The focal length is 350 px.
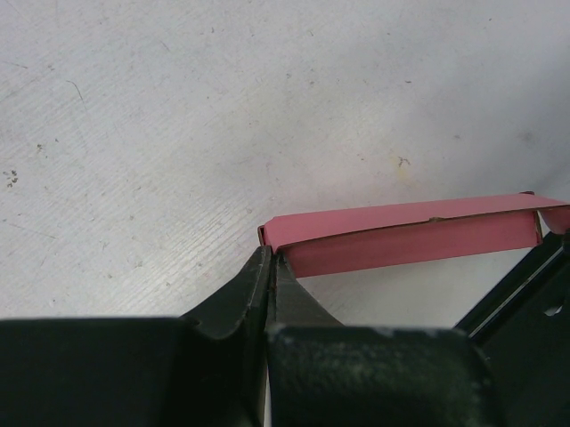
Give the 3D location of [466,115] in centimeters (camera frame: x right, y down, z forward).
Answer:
(13.3, -7.4, 25.2)

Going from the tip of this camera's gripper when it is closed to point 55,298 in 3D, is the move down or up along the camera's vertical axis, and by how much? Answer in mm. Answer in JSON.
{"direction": "down", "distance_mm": 34}

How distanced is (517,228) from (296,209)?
0.12m

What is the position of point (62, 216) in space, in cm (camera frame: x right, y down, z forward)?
(-14.2, -0.1, 22.4)

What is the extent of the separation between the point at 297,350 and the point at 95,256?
226 mm

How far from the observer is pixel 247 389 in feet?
0.21

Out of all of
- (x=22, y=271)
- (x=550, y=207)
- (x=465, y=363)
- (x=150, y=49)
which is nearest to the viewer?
(x=465, y=363)

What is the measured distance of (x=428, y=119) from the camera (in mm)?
250

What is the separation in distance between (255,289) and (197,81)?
193 millimetres

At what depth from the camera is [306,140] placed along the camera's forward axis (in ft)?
0.79

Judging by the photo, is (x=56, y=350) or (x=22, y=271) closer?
(x=56, y=350)

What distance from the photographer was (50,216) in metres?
0.22

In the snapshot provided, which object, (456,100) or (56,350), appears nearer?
(56,350)

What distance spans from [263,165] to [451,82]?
153 millimetres

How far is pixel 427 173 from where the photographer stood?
0.801ft

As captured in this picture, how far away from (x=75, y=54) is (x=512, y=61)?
0.32 metres

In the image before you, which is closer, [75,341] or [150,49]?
[75,341]

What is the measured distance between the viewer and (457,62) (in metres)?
0.26

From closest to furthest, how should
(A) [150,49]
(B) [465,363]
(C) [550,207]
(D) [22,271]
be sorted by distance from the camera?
(B) [465,363] < (C) [550,207] < (D) [22,271] < (A) [150,49]

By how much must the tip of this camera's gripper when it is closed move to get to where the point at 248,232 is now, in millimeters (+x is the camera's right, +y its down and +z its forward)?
(-18, -7, 81)

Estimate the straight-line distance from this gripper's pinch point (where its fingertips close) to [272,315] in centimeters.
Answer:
6.7

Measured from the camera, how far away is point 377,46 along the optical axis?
0.26 meters

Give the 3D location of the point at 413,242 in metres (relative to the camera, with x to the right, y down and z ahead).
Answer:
(0.058, 0.011, 0.155)

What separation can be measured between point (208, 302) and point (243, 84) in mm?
194

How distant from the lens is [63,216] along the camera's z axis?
0.736ft

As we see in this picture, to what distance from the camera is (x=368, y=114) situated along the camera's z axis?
24.7 centimetres

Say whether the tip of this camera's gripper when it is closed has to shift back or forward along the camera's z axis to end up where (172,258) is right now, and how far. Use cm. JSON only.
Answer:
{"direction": "forward", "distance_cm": 7.6}
